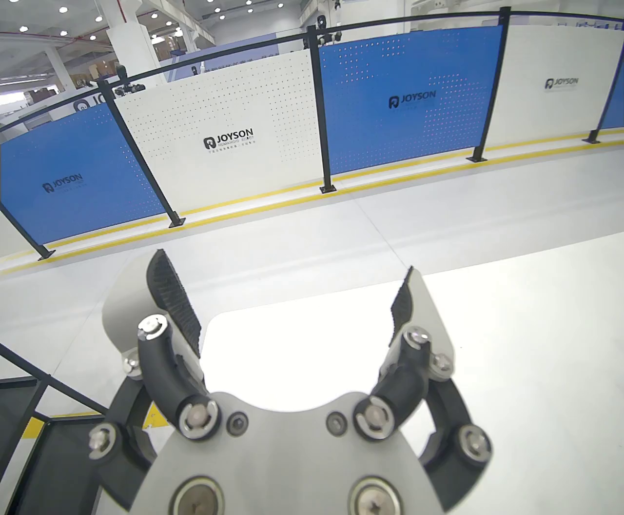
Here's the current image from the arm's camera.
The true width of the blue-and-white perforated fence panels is 0.92 metres.
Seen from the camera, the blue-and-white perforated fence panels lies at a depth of 1.90 metres.
